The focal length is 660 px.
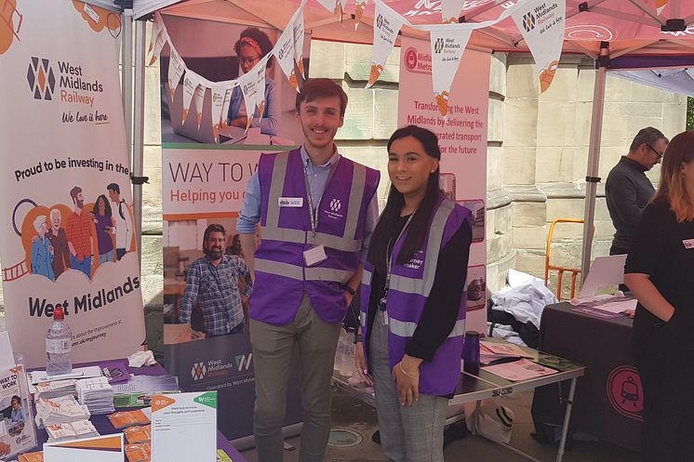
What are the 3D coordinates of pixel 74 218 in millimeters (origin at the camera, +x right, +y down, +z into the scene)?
(-1174, -52, 2828)

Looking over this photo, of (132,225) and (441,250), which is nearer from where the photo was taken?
(441,250)

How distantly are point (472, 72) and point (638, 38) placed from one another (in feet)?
4.10

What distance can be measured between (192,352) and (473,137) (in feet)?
6.70

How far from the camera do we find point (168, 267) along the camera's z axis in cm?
323

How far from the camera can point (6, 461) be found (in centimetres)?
160

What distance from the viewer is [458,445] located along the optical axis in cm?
369

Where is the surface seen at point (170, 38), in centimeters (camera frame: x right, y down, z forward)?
(-83, -91, 310)

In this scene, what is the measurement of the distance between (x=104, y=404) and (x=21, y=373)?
10.8 inches

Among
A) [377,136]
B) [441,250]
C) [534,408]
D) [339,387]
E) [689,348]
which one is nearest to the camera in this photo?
[441,250]

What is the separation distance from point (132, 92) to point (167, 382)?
1.55 metres

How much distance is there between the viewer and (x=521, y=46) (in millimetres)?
4207

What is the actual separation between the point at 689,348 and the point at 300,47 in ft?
6.22

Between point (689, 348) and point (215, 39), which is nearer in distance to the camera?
point (689, 348)

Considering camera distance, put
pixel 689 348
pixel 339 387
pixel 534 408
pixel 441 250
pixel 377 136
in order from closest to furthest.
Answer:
pixel 441 250 < pixel 689 348 < pixel 339 387 < pixel 534 408 < pixel 377 136

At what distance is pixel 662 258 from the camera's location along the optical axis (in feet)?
8.56

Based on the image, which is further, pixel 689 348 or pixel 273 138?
pixel 273 138

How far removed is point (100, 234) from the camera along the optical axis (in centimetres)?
296

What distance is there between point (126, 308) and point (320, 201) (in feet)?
3.76

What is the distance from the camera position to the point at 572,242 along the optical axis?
7605mm

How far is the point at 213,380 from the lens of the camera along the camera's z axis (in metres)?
3.41

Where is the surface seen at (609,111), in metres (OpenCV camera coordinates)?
(3.09, -1.41, 7.71)

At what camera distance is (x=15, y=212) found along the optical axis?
2576 mm
